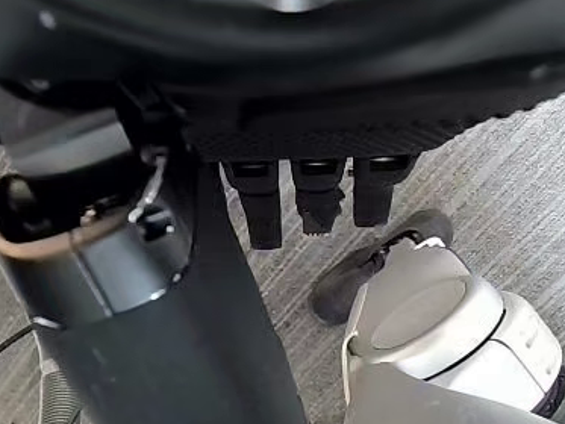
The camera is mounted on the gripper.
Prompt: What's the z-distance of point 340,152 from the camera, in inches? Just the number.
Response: 3.0

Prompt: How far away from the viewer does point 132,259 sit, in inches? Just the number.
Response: 2.5

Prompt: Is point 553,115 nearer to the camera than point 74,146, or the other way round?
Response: point 74,146

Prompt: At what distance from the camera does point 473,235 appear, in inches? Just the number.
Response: 22.7

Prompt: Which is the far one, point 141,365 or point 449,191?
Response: point 449,191

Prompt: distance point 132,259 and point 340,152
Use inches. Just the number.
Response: 1.5

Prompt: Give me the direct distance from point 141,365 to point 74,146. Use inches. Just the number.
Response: 1.3

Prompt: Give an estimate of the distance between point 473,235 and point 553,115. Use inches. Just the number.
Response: 6.2

